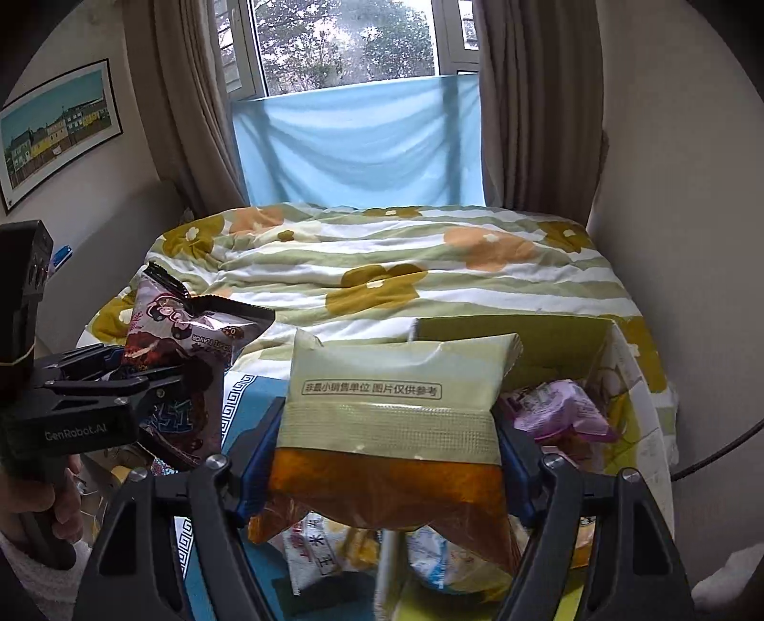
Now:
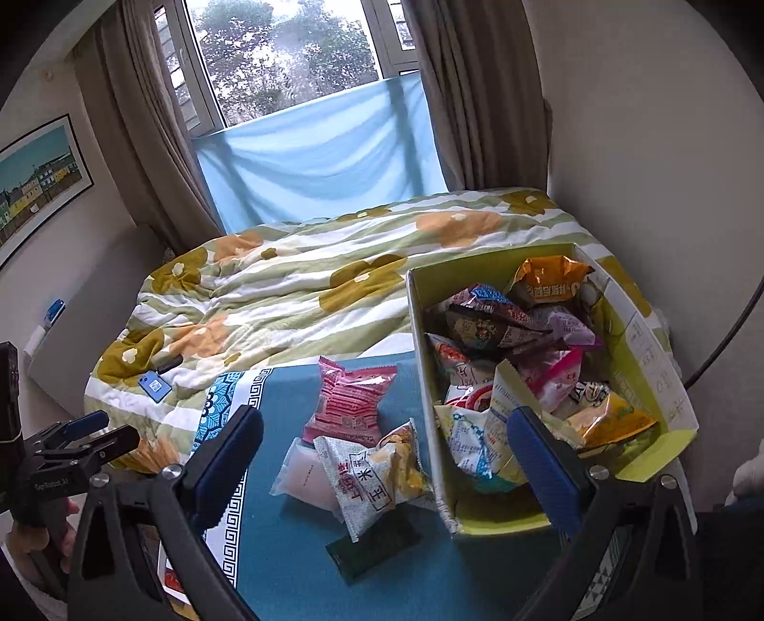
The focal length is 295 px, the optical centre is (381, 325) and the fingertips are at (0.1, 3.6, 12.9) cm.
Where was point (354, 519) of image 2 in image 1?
[299, 575]
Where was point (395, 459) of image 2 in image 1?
[351, 533]
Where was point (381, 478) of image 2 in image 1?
[333, 548]
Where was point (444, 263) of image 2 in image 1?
[460, 317]
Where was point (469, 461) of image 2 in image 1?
[424, 565]
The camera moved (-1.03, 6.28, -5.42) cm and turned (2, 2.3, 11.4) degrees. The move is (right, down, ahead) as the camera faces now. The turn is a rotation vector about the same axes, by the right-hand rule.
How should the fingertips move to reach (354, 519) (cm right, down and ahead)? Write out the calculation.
Same point in image 1: (299, 575)
Lens distortion: too large to triangulate
Depth ≈ 23.3 cm
Right of the camera ≈ -2.6 cm
Down from the camera ≈ 18.2 cm
Offset = (right, down, depth) − fingertips = (-2.6, 18.2, 23.3) − (0.1, 3.6, 12.9) = (-2.7, 14.6, 10.4) cm
Is that point where the fingertips would close? no
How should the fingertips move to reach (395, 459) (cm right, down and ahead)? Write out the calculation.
Same point in image 1: (351, 533)
Lens distortion: too large to triangulate
Depth ≈ 25.7 cm
Right of the camera ≈ 1.3 cm
Down from the camera ≈ 12.6 cm
Offset = (right, down, depth) − fingertips = (1.3, 12.6, 25.7) − (0.1, 3.6, 12.9) = (1.2, 9.0, 12.8) cm
Is that point where the fingertips would close? no
